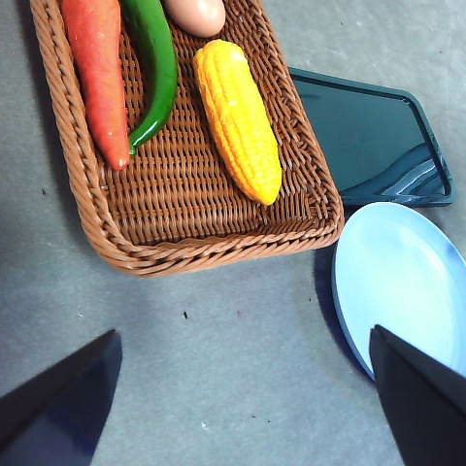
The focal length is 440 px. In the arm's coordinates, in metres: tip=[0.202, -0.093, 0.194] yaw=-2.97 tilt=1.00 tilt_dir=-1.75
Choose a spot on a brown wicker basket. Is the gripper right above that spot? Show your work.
Brown wicker basket: at (221, 239)
Spot straight below the gripper: (103, 427)
Offset right in the image: about 0.047 m
Offset up in the image: about 0.112 m
Image right, in the arm's axes = (cos(yaw), sin(yaw)) = (cos(-2.97), sin(-2.97)) = (-0.985, -0.171)
Image up, in the arm's axes = (-sin(yaw), cos(yaw)) = (0.171, -0.985)
Move = offset right * image right + offset up * image up = 0.047 * (-0.985, -0.171) + 0.112 * (0.171, -0.985) = (-0.027, -0.118) m
Target = tip + move = (0.202, -0.093) + (-0.027, -0.118) = (0.175, -0.211) m
Distance to move = sqrt((-0.027)^2 + (-0.118)^2) = 0.121 m
Lined up (within 0.02 m)? 0.121 >= 0.02, so no
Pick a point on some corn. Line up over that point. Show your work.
Corn: at (237, 118)
Spot straight below the gripper: (103, 427)
Offset right in the image: about 0.050 m
Offset up in the image: about 0.215 m
Image right, in the arm's axes = (cos(yaw), sin(yaw)) = (cos(-2.97), sin(-2.97)) = (-0.985, -0.171)
Image up, in the arm's axes = (-sin(yaw), cos(yaw)) = (0.171, -0.985)
Move = offset right * image right + offset up * image up = 0.050 * (-0.985, -0.171) + 0.215 * (0.171, -0.985) = (-0.012, -0.220) m
Target = tip + move = (0.202, -0.093) + (-0.012, -0.220) = (0.190, -0.313) m
Distance to move = sqrt((-0.012)^2 + (-0.220)^2) = 0.220 m
Lined up before moving (within 0.02 m)? 0.220 >= 0.02, so no
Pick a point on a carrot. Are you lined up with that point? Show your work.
Carrot: at (95, 73)
Spot straight below the gripper: (103, 427)
Offset right in the image: about -0.055 m
Offset up in the image: about 0.211 m
Image right, in the arm's axes = (cos(yaw), sin(yaw)) = (cos(-2.97), sin(-2.97)) = (-0.985, -0.171)
Image up, in the arm's axes = (-sin(yaw), cos(yaw)) = (0.171, -0.985)
Move = offset right * image right + offset up * image up = -0.055 * (-0.985, -0.171) + 0.211 * (0.171, -0.985) = (0.090, -0.198) m
Target = tip + move = (0.202, -0.093) + (0.090, -0.198) = (0.292, -0.291) m
Distance to move = sqrt(0.090^2 + (-0.198)^2) = 0.217 m
Lined up (within 0.02 m)? 0.217 >= 0.02, so no
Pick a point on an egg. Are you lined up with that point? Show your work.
Egg: at (195, 15)
Spot straight below the gripper: (103, 427)
Offset right in the image: about 0.010 m
Offset up in the image: about 0.322 m
Image right, in the arm's axes = (cos(yaw), sin(yaw)) = (cos(-2.97), sin(-2.97)) = (-0.985, -0.171)
Image up, in the arm's axes = (-sin(yaw), cos(yaw)) = (0.171, -0.985)
Move = offset right * image right + offset up * image up = 0.010 * (-0.985, -0.171) + 0.322 * (0.171, -0.985) = (0.045, -0.319) m
Target = tip + move = (0.202, -0.093) + (0.045, -0.319) = (0.247, -0.412) m
Distance to move = sqrt(0.045^2 + (-0.319)^2) = 0.322 m
Lined up (within 0.02 m)? 0.322 >= 0.02, so no
